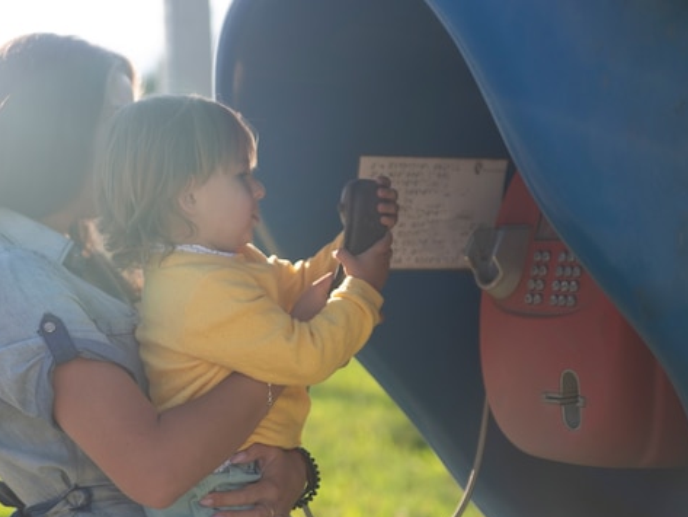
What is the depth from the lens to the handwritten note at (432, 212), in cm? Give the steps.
Edge pixels: (358, 176), (505, 176)
Physical size parallel to the image plane ≈ 24.6 cm
Apparent size = 505 - 358 = 147 px
Focal length ≈ 1280 px
Depth = focal length × physical size / apparent size = 1280 × 24.6 / 147 = 214.2 cm
